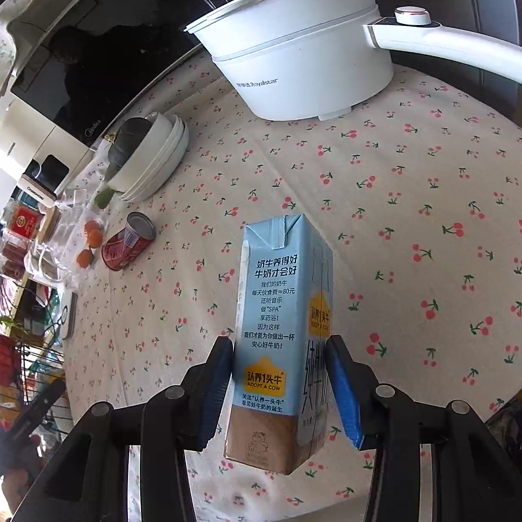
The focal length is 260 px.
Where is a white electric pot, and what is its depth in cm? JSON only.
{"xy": [303, 69], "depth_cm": 20.1}
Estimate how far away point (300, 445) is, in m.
0.09
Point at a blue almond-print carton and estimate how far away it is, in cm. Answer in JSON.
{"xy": [281, 386], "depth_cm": 9.1}
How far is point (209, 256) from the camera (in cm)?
26.2
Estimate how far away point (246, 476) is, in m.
0.17
